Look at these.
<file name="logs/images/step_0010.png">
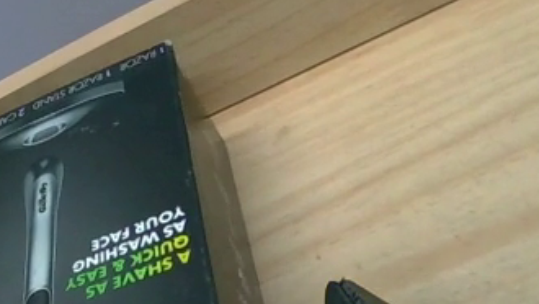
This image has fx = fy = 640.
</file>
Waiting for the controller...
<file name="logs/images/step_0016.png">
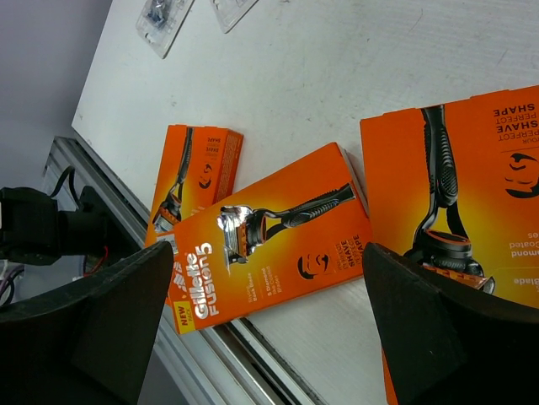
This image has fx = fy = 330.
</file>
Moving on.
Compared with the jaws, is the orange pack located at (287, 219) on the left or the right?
right
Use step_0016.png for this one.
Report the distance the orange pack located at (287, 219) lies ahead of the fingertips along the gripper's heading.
8cm
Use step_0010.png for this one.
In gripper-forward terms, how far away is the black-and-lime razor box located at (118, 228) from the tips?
3cm
